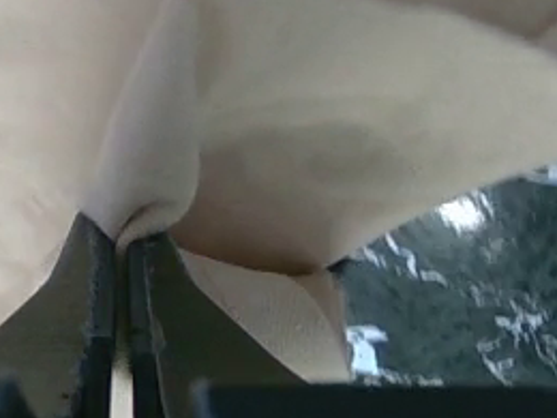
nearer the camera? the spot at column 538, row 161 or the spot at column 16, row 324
The spot at column 16, row 324.
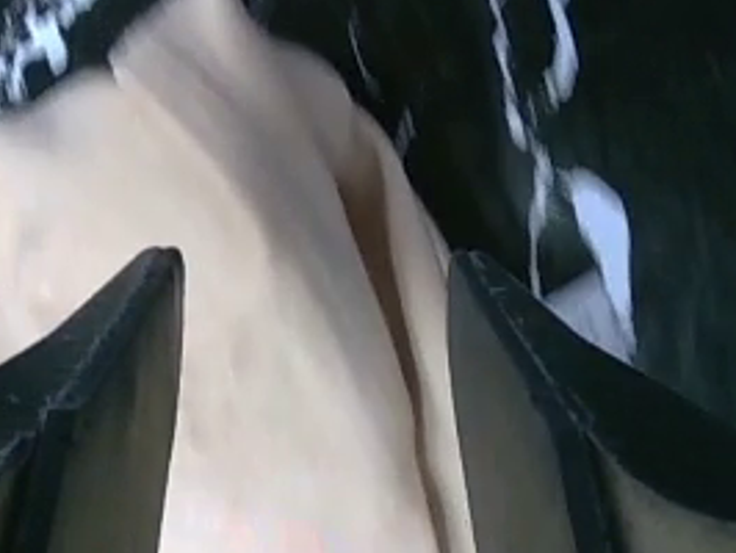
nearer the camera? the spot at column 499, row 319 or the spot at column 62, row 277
The spot at column 499, row 319.
